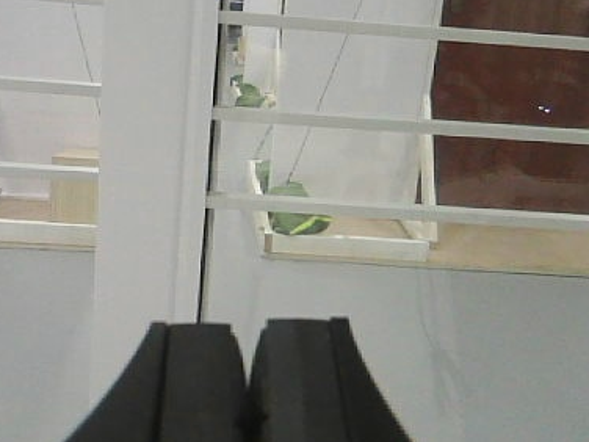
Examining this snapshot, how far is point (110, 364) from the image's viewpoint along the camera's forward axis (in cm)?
54.1

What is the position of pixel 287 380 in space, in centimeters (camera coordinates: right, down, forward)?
(-0.1, 1.9, 9.6)

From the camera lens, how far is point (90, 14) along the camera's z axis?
1.800 ft

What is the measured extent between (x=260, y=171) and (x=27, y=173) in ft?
0.581

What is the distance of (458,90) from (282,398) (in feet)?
1.624

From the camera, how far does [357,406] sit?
0.307 ft

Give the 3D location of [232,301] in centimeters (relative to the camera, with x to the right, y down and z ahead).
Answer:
(-4.4, 5.7, 54.7)

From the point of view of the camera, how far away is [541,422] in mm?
610

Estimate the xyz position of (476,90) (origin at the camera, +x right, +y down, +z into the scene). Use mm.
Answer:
(131, -95, 562)

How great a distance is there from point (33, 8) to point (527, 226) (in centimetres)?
38.3

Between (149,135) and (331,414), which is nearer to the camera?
(331,414)

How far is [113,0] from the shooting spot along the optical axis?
468 mm

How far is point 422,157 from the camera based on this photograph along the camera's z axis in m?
0.570

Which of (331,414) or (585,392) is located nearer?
(331,414)

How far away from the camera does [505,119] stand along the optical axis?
0.548m

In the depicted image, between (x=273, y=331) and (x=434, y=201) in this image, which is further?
(x=434, y=201)

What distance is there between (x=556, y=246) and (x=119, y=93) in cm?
32.9

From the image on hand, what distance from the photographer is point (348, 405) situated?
9.3cm

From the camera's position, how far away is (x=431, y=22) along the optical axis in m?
0.543

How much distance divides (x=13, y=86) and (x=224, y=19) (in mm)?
170

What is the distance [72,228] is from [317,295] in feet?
0.600
